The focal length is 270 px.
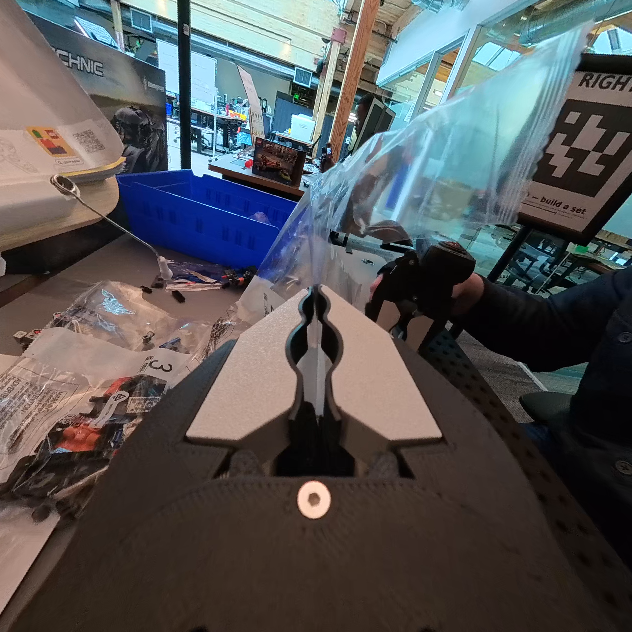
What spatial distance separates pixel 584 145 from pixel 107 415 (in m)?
0.916

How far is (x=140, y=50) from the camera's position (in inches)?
185.76

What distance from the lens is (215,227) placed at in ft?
1.437

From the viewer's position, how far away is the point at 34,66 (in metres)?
0.155

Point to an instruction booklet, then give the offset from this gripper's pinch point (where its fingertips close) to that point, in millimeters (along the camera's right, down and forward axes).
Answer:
[44,137], offset (-156, -87, 1)

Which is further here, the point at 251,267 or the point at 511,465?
the point at 251,267

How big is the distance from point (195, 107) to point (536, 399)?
5869mm

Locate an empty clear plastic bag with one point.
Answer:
[444,164]

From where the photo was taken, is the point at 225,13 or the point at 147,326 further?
the point at 225,13

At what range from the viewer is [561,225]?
61.7cm

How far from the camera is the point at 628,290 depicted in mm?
340

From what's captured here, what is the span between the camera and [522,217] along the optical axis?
65.8 cm

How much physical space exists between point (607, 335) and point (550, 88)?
33.1cm

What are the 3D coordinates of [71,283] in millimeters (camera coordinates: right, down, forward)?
(-319, -43, 345)

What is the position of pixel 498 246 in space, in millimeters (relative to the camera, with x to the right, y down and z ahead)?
(2765, -1057, 4024)

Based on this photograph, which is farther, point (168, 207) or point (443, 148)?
point (168, 207)

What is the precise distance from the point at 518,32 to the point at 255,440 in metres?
5.026

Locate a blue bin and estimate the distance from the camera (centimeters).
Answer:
(205, 215), 42.9 centimeters

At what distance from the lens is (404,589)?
0.130 ft

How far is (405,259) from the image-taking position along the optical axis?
0.311 meters
